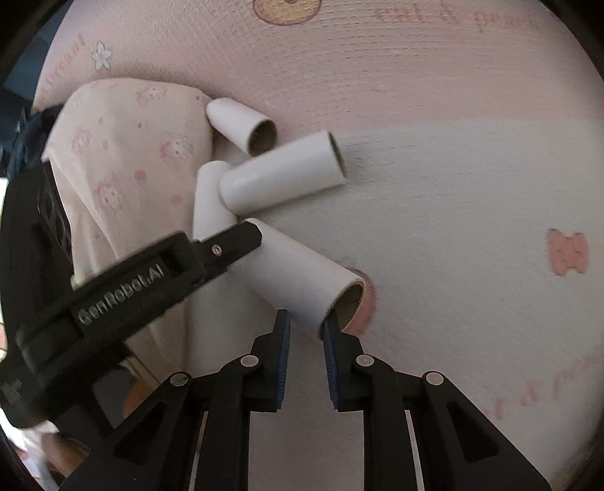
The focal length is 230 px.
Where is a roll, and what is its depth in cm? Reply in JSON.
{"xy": [292, 277], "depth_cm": 11.8}
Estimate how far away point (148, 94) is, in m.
0.18
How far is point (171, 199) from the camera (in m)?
0.21
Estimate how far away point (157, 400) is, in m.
0.05
